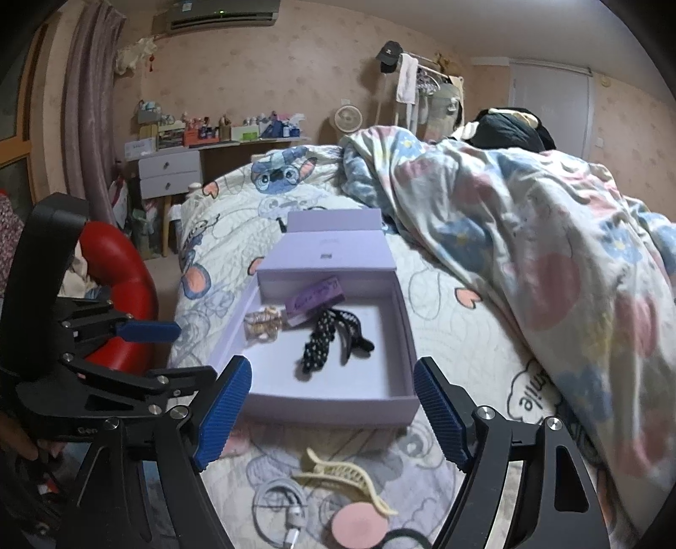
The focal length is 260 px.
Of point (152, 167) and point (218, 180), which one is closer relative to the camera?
point (218, 180)

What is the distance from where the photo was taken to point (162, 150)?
121.9 centimetres

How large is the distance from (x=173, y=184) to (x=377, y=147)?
120.3 cm

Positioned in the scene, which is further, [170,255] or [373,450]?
[170,255]

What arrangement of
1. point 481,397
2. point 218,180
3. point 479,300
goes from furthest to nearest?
point 218,180 > point 479,300 > point 481,397

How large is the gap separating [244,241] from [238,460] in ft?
1.528

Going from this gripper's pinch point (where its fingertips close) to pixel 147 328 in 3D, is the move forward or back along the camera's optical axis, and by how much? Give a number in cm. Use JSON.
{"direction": "forward", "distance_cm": 3.7}

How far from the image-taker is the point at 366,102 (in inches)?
69.22

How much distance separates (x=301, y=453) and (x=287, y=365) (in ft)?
0.388

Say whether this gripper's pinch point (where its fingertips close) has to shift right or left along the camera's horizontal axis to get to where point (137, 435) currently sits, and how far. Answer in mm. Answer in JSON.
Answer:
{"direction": "left", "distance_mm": 66}

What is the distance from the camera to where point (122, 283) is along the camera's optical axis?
0.667 m

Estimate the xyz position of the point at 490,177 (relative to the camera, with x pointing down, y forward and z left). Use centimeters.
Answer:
(-23.7, 44.3, -33.3)

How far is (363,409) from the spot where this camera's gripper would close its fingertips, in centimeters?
12.5

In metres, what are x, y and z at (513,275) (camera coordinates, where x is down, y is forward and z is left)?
(-0.023, 0.358, -0.299)

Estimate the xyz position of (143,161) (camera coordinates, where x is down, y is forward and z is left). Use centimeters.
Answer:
(-74.0, 108.7, 110.5)

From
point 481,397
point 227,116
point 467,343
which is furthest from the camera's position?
point 227,116

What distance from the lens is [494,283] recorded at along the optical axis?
0.401 m

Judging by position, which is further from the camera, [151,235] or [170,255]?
[170,255]

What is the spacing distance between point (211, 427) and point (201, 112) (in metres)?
2.079

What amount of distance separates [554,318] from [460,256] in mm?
239

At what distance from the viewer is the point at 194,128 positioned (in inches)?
54.19

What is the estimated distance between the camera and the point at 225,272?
0.472 m

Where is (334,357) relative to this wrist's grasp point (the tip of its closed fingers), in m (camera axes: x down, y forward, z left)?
(0.052, 0.197, -0.001)

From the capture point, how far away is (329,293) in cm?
37.1

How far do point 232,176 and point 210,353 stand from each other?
0.607m

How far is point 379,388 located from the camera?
0.283 m

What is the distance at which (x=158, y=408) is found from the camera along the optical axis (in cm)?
9.8
